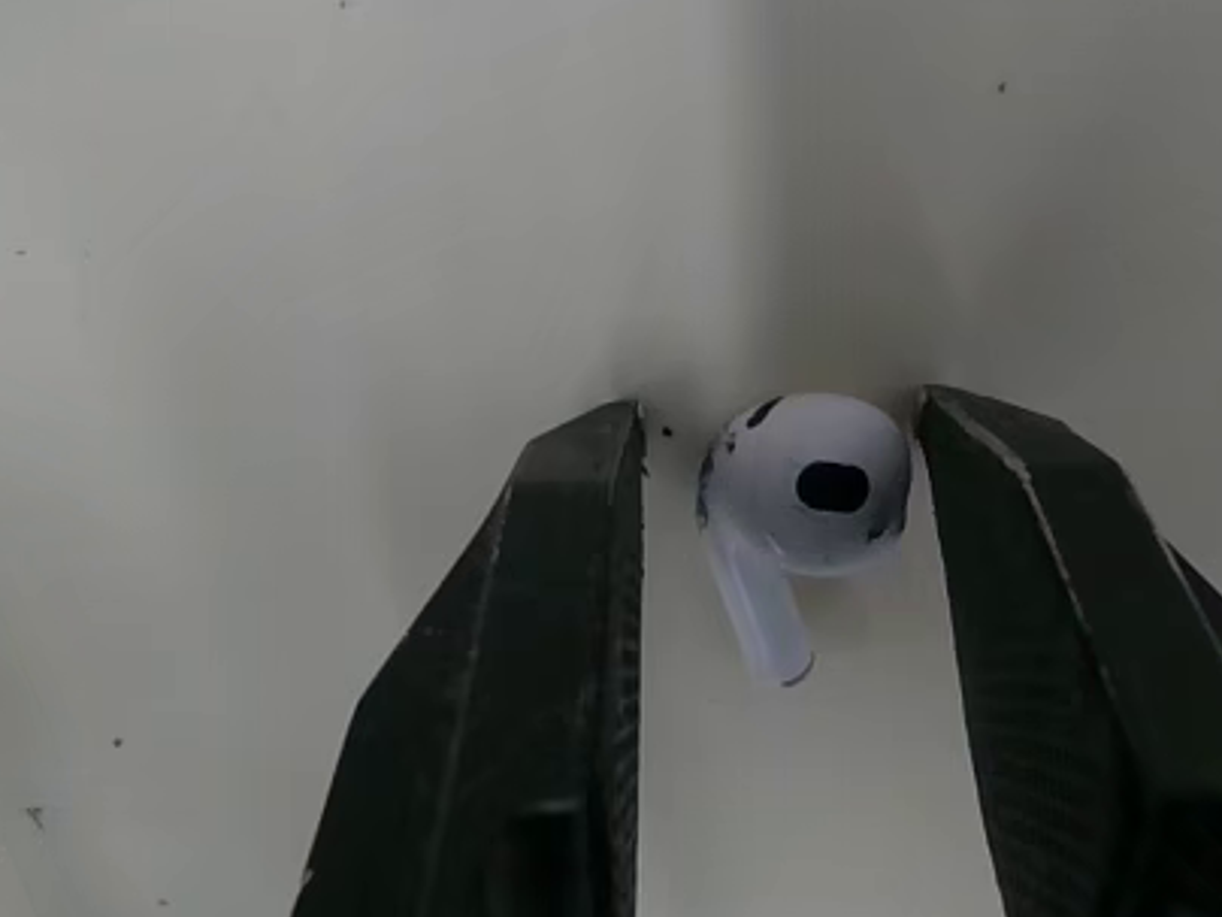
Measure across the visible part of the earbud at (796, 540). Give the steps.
Actual size ≈ 1.5 cm
Edges: (709, 540), (899, 540)
Apparent size = 899 - 709 = 190 px
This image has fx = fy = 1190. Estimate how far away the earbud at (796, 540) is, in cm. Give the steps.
Depth = focal length × actual size / apparent size = 1190 × 1.5 / 190 = 9.4 cm
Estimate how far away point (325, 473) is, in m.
0.104
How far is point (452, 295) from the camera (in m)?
0.097
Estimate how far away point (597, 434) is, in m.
0.084
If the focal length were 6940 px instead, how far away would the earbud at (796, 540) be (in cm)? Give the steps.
Depth = focal length × actual size / apparent size = 6940 × 1.5 / 190 = 54.8 cm
